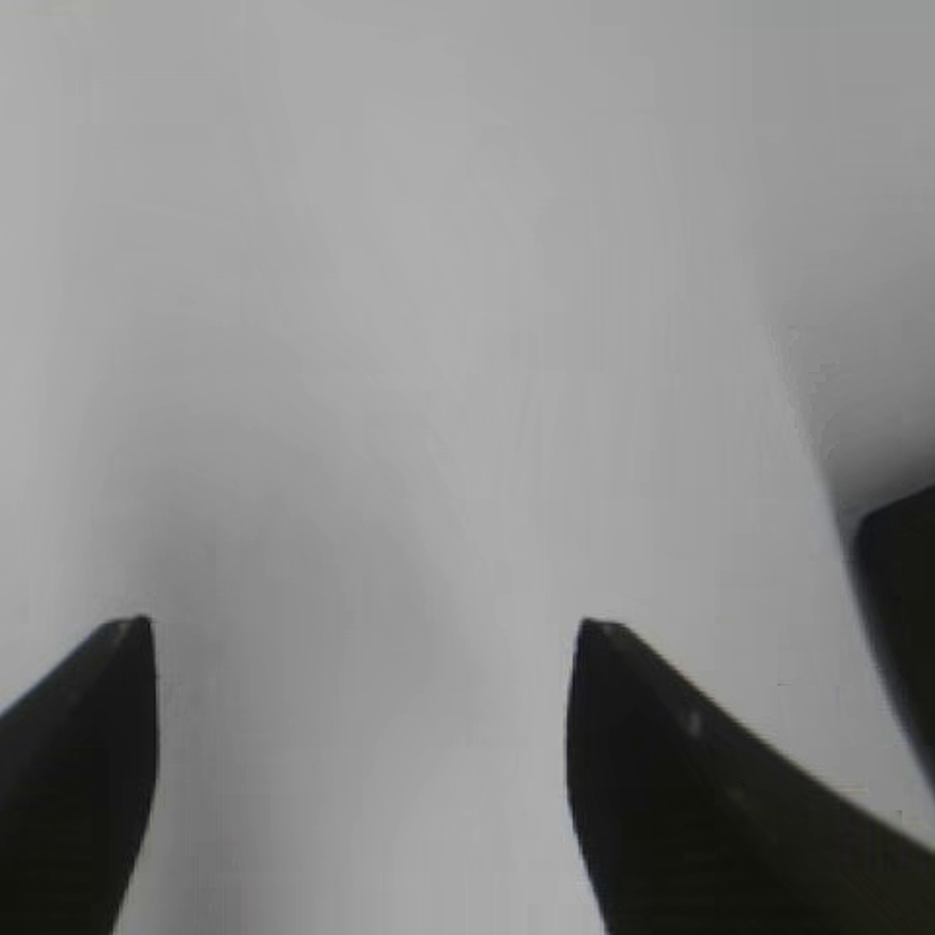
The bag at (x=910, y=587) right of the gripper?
Yes.
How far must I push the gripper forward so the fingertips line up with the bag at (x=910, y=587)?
6.3 in.
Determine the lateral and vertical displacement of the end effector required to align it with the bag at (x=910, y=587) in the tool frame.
Right 6.6 in and down 2.8 in.
